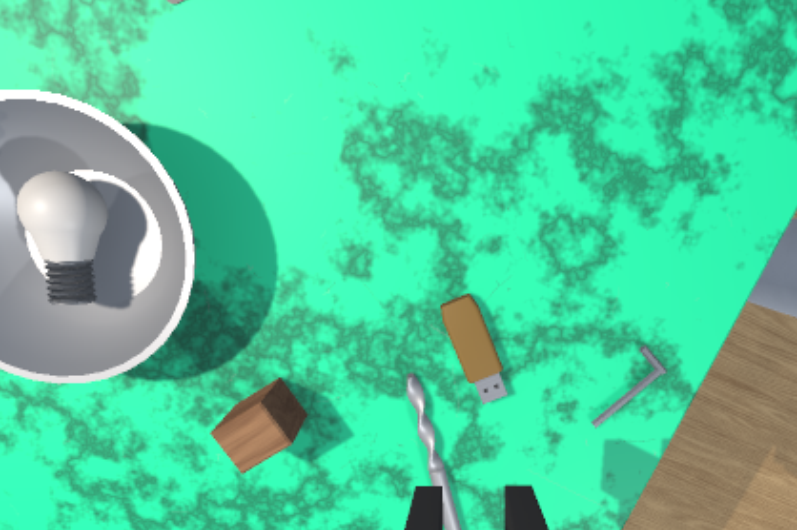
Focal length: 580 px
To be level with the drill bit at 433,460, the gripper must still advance 10.7 centimetres.
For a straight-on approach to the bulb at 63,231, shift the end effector 14.9 centimetres left and 6.9 centimetres up.
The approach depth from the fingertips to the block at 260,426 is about 7.6 centimetres.
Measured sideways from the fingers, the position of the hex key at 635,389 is 7.8 centimetres right.
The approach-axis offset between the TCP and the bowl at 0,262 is 9.6 centimetres.
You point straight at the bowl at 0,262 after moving 18.9 centimetres left and 5.5 centimetres up.
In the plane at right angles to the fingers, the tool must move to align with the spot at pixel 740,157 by 11.6 centimetres right and 9.6 centimetres up.
